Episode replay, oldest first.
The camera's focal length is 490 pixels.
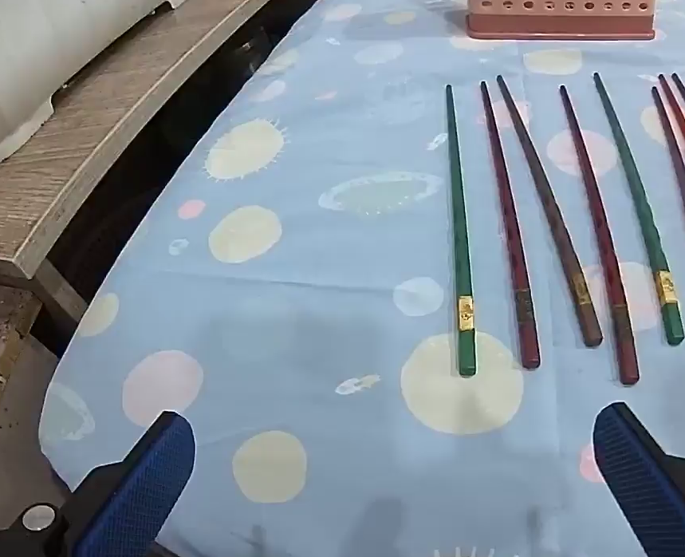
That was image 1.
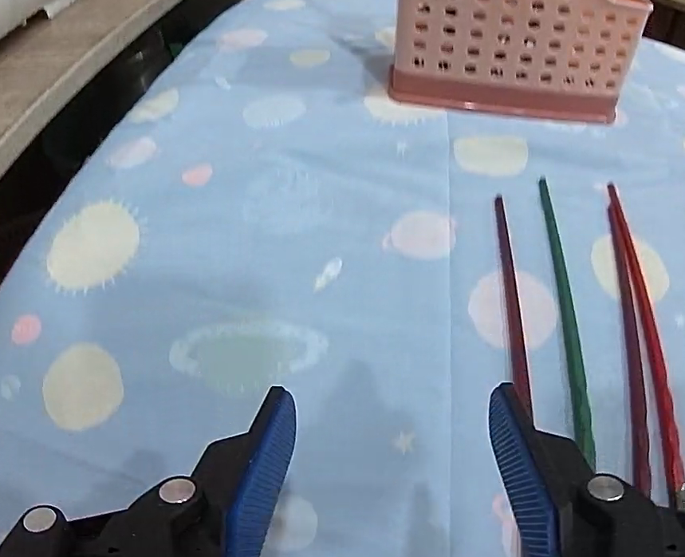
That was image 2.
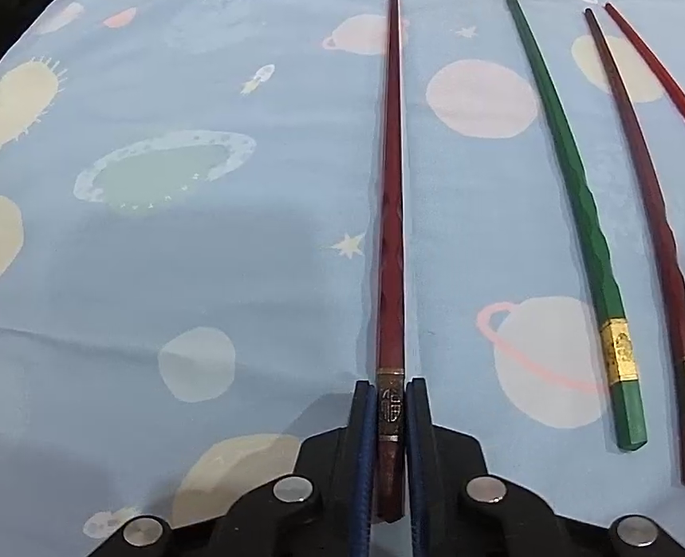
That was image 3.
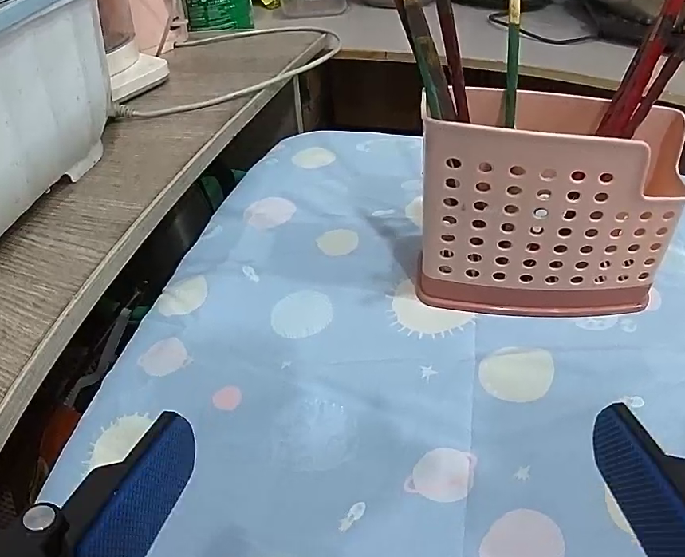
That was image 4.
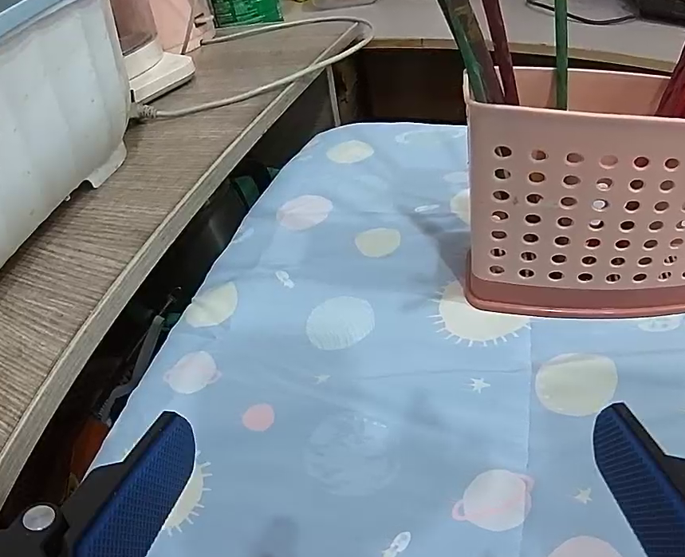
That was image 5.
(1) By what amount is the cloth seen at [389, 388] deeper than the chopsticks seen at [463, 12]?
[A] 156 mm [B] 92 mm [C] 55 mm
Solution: B
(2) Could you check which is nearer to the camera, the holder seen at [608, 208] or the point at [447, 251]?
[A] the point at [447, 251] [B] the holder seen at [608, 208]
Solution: B
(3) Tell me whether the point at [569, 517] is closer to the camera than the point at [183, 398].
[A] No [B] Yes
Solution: B
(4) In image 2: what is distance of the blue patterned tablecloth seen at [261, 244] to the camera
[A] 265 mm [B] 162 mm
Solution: A
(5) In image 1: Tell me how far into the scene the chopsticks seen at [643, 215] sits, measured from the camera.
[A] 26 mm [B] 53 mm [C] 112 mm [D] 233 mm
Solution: D
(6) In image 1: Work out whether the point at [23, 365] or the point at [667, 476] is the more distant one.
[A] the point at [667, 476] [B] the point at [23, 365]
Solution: B
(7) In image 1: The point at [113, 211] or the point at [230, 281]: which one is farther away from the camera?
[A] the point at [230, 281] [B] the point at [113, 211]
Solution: B
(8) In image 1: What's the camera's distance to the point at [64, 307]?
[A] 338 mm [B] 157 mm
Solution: A
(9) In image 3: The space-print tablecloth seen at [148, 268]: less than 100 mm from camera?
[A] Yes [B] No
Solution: B
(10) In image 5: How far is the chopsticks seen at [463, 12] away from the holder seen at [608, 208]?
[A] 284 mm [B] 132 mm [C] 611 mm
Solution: B
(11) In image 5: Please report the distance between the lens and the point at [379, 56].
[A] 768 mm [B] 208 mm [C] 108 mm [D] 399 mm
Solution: A
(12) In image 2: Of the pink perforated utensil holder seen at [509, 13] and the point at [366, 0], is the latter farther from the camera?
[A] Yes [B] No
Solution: A
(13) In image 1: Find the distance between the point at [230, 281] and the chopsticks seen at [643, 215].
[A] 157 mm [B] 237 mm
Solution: B
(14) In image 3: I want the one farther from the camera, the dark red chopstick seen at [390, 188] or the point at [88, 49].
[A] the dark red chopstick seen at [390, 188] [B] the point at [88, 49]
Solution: B
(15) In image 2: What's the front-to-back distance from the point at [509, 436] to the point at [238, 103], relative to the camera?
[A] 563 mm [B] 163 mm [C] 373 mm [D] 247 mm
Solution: D
